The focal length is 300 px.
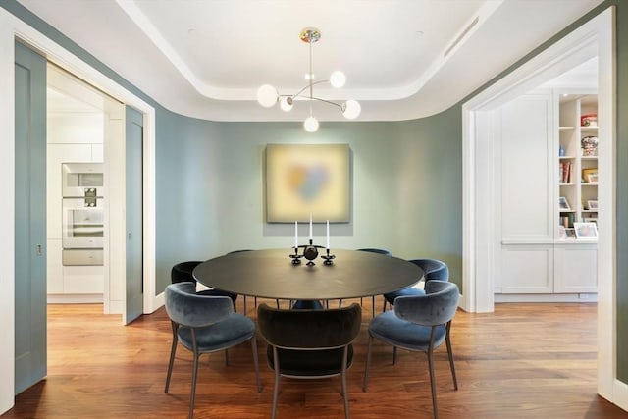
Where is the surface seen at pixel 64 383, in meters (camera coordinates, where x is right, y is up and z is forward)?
(-1.72, -1.20, 2.05)

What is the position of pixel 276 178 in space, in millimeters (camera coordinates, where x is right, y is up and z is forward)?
(-524, 435, 4117)

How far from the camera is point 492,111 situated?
3.28 metres

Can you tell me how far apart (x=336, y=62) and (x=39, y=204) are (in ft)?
9.22

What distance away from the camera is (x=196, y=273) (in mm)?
1957

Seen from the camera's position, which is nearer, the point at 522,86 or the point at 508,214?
the point at 522,86

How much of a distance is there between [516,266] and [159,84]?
15.0ft

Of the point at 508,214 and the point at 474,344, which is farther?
the point at 508,214

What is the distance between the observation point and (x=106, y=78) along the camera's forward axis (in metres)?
2.62

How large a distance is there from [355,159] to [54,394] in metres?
3.72

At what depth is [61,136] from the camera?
11.9 ft

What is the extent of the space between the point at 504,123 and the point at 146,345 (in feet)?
14.5

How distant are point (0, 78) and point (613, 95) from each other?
3.63 metres

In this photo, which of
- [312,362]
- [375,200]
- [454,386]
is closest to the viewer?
[312,362]

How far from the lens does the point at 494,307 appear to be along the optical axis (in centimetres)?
345

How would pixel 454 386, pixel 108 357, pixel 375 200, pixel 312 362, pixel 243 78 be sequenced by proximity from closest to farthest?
pixel 312 362 → pixel 454 386 → pixel 108 357 → pixel 243 78 → pixel 375 200

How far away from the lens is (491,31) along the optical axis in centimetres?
222

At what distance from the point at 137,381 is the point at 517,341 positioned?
3.10 meters

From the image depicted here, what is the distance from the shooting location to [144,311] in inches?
132

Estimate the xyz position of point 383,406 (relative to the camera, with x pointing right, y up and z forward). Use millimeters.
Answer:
(420, -1198, 1804)

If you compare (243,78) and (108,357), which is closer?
(108,357)

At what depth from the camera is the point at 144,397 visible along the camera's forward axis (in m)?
1.89

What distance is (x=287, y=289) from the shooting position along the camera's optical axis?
158 centimetres
